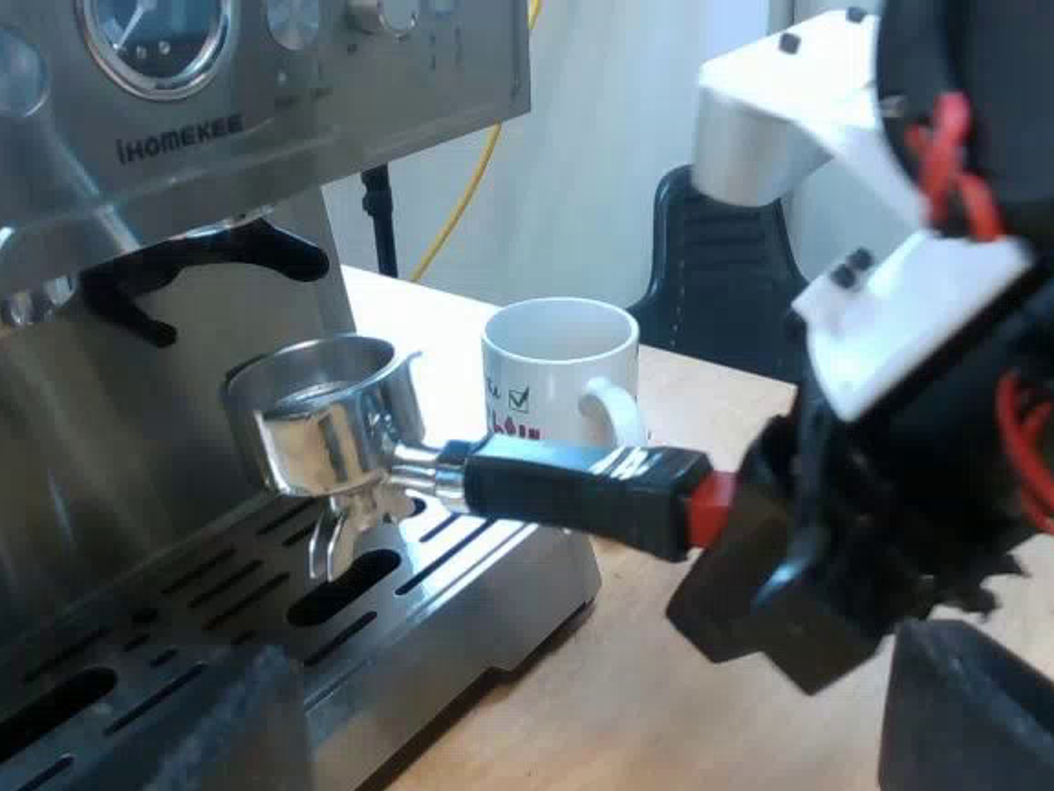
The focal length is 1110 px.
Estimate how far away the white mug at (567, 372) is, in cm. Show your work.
Actual size ≈ 7.7 cm
Endpoints: (485, 372), (637, 372)
Apparent size = 637 − 485 = 152 px
Distance from the camera = focal length × actual size ÷ apparent size = 1110 × 7.7 ÷ 152 = 56.2 cm
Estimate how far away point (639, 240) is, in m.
1.56
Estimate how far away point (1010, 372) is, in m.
0.23
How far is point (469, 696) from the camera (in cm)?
47.2
